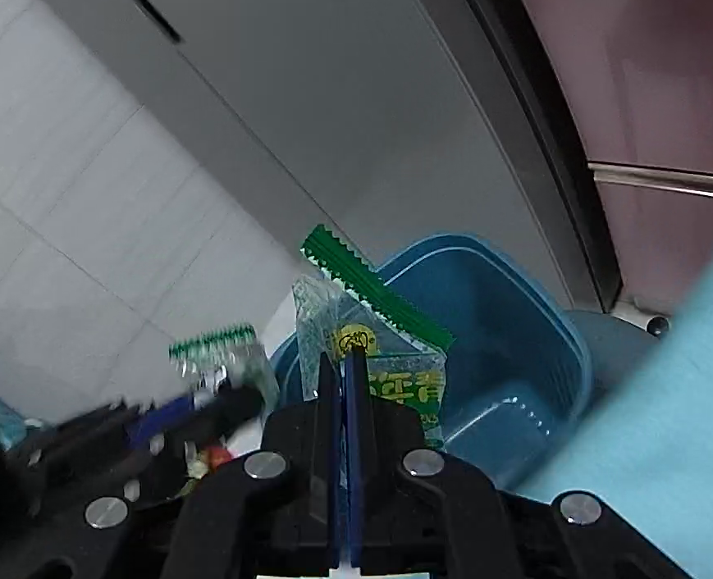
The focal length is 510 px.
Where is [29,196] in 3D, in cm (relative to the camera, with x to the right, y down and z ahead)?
(-83.1, -22.1, 107.3)

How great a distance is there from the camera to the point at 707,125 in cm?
43.4

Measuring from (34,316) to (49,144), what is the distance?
0.463 meters

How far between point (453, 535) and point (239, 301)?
1550mm

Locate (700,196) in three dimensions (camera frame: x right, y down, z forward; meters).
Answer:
(0.434, -0.105, 0.519)

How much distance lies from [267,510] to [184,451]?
0.139 metres

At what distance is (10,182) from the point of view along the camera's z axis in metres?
1.027

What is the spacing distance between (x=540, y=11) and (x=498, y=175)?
22.5cm

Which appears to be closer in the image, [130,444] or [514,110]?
[130,444]

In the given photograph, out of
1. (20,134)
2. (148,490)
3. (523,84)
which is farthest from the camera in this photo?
(20,134)

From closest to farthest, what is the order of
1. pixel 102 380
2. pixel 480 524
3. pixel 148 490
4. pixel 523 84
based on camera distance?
pixel 480 524 → pixel 148 490 → pixel 523 84 → pixel 102 380

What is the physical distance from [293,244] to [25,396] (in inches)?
36.74

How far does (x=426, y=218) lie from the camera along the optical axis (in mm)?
847

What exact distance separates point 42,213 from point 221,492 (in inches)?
51.92

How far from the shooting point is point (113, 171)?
1.204 meters

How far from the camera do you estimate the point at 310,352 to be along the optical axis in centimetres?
13.8

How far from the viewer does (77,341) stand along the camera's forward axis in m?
1.257

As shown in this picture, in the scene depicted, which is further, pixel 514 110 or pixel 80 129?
pixel 80 129

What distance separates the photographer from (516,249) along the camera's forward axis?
0.761 metres

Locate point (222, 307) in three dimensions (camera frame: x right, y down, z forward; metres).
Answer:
(-0.415, 0.061, 1.532)

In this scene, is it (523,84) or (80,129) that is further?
(80,129)

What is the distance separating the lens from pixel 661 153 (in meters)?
0.519

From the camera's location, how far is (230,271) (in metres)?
1.515
